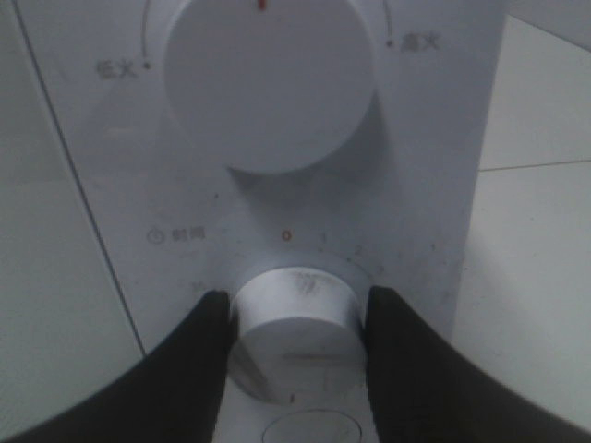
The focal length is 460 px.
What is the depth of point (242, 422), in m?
0.157
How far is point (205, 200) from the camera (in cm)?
11.0
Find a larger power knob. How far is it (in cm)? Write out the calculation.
Location: (268, 79)
Endpoints: (165, 87), (373, 87)
Span in the image = 373 - 165 = 208 px
Real span: about 3.6 cm
Depth = focal length * real span / span in the image = 460 * 3.6 / 208 = 8.0 cm
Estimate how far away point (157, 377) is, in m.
0.077
